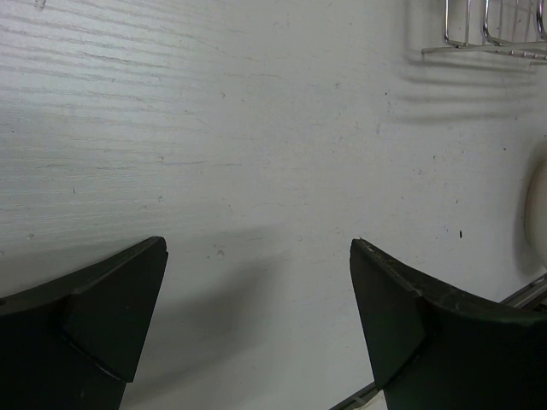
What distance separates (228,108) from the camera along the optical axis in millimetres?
160

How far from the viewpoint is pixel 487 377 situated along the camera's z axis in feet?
0.192

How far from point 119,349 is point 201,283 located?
60 millimetres

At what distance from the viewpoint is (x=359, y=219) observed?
230mm

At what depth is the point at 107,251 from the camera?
136mm

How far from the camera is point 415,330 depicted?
82mm

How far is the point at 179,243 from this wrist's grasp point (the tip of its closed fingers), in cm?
3.5

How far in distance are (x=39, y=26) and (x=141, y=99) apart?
0.128ft

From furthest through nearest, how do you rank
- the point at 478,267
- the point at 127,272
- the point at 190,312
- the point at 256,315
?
the point at 478,267 > the point at 256,315 > the point at 190,312 > the point at 127,272

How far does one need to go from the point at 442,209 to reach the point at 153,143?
262 millimetres

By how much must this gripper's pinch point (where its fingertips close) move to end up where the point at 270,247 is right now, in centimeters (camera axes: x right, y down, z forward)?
(0.7, 0.5, 3.8)

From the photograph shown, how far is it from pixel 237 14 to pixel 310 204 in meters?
0.107

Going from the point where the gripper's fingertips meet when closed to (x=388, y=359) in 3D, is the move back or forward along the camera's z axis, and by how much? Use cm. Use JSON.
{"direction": "back", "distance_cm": 4.8}

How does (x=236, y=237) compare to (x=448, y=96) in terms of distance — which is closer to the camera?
(x=236, y=237)

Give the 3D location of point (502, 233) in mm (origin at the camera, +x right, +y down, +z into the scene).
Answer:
(283, 30, 398)

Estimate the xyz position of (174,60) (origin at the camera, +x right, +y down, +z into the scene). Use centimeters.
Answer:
(-3.9, -6.3, 14.2)

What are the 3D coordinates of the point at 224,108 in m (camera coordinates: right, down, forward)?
(-0.020, -0.047, 0.158)

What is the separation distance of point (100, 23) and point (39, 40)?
0.022m

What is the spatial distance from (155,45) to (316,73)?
9.1 centimetres

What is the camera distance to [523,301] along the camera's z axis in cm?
46.9

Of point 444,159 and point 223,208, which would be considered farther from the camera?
point 444,159

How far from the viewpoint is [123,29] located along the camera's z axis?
128 millimetres

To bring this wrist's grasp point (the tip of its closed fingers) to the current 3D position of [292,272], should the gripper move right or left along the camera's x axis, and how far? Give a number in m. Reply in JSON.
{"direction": "right", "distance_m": 0.021}

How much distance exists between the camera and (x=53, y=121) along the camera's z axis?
0.392 ft

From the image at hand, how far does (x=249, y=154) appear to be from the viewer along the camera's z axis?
17.0cm

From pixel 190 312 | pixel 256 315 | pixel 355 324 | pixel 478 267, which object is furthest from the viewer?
pixel 478 267

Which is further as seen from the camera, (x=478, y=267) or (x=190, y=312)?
(x=478, y=267)
